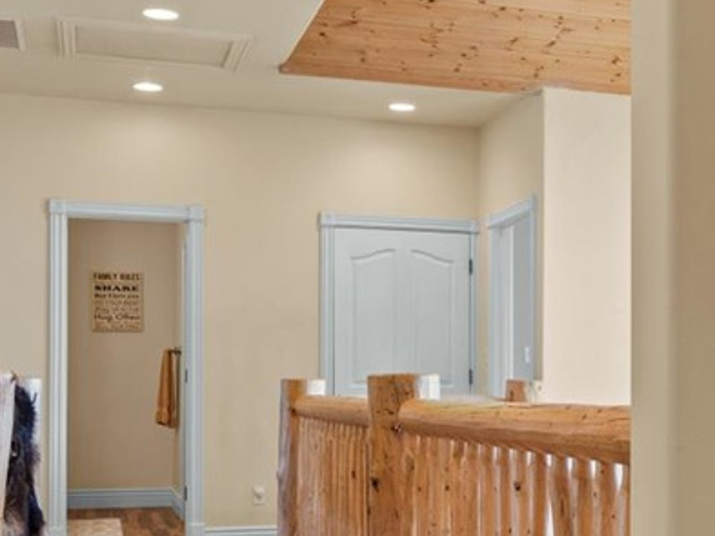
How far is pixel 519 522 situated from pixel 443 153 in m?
5.09

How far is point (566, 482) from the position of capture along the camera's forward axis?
88.7 inches

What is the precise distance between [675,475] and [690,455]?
0.12 ft

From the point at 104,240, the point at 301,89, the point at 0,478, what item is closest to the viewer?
the point at 0,478

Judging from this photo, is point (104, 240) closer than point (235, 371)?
No

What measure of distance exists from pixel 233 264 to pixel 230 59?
4.65 feet

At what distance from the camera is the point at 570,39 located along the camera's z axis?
6.01 metres

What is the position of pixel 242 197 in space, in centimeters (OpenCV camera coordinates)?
(-65, -41, 721)

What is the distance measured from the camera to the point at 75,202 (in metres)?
7.09

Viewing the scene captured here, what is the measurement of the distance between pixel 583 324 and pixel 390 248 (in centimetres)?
150

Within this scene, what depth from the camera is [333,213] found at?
7.27 metres

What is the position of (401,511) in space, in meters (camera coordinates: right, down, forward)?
(0.13, 0.74, 3.53)

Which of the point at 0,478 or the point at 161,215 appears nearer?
the point at 0,478

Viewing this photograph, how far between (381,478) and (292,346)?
11.8 feet

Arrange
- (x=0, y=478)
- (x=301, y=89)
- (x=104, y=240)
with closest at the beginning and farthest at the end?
(x=0, y=478) < (x=301, y=89) < (x=104, y=240)

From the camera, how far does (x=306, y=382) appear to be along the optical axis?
548cm

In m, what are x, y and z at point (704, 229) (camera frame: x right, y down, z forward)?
(0.50, -0.06, 1.62)

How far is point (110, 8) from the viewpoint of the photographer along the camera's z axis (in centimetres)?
550

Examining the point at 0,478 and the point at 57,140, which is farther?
the point at 57,140

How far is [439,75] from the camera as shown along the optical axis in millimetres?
6376

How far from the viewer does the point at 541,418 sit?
2.33 m

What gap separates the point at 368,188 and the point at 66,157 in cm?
171

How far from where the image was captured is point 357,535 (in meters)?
4.14
